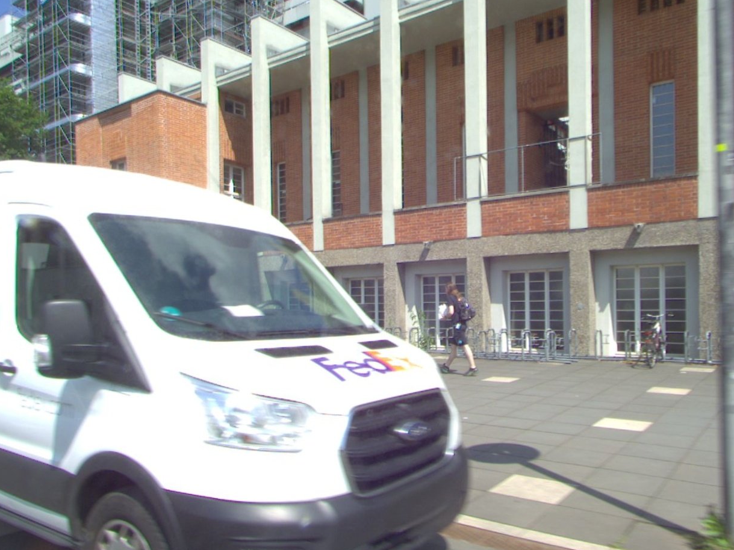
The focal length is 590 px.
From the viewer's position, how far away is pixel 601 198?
14398mm

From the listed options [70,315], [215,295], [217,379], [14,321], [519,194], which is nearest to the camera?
[217,379]

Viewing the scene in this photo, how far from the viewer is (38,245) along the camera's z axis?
11.8ft

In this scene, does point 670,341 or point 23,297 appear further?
point 670,341

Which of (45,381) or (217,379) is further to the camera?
(45,381)

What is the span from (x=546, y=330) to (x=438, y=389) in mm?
13532

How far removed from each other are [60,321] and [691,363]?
1265 centimetres

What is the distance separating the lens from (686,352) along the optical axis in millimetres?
12204

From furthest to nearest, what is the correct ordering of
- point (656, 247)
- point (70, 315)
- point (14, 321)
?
point (656, 247) → point (14, 321) → point (70, 315)

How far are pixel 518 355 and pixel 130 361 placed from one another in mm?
12806

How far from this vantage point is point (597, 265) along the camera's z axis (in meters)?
14.9

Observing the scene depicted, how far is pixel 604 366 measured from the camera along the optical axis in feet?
40.6

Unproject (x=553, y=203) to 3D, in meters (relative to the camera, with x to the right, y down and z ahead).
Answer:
(4.82, -1.75, 15.15)

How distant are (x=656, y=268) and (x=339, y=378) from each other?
45.1 ft

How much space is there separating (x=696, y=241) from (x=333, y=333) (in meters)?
12.3

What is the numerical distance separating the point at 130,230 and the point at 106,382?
3.27 feet

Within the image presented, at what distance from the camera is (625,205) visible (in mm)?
14046

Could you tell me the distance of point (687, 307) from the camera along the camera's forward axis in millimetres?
13604

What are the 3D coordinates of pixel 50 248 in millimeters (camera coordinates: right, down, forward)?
(-1985, -157, 3828)

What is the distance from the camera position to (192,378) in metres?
2.57

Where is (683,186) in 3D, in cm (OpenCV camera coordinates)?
(721, -192, 1328)

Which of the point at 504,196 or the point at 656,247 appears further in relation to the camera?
the point at 504,196

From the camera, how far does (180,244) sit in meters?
3.85
